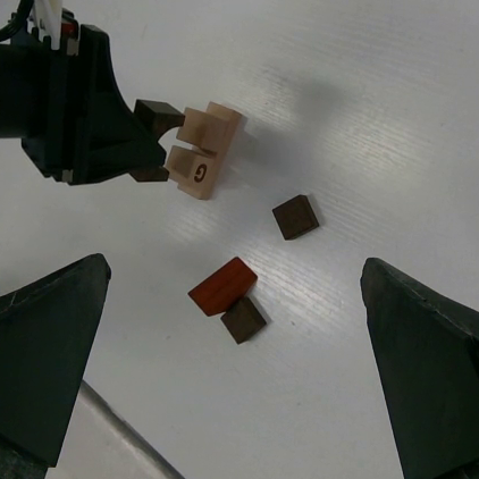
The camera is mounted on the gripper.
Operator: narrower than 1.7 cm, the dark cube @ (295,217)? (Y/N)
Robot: N
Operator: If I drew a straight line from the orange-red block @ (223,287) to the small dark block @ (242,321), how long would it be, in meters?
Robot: Approximately 0.03 m
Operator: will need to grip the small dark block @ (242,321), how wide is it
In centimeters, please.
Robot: Approximately 3 cm
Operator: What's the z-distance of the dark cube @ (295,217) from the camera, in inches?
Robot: Approximately 15 in
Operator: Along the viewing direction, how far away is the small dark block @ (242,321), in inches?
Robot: Approximately 16 in
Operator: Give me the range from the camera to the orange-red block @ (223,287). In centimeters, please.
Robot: Approximately 40 cm
